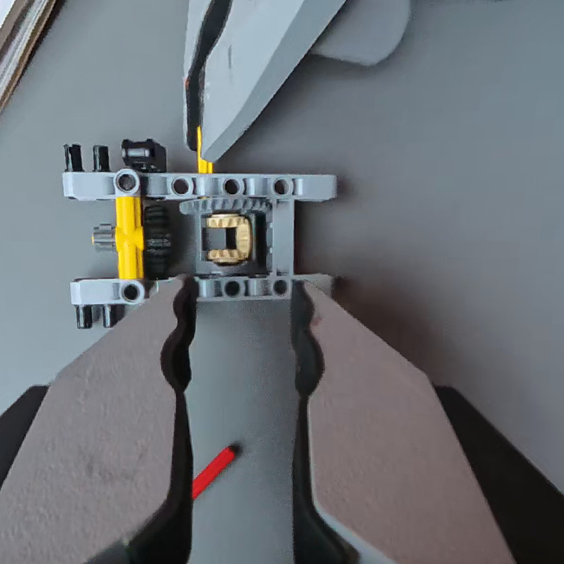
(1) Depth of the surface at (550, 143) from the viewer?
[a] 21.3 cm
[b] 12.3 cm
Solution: [a] 21.3 cm
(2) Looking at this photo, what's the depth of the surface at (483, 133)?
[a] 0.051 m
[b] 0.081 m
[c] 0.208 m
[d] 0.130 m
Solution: [c] 0.208 m
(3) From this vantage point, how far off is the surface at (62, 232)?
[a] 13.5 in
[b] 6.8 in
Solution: [b] 6.8 in
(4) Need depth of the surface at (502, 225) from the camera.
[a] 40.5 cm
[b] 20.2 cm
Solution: [b] 20.2 cm
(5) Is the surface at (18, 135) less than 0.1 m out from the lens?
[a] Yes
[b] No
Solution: [b] No
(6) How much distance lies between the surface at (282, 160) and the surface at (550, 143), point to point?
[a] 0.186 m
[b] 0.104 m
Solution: [b] 0.104 m
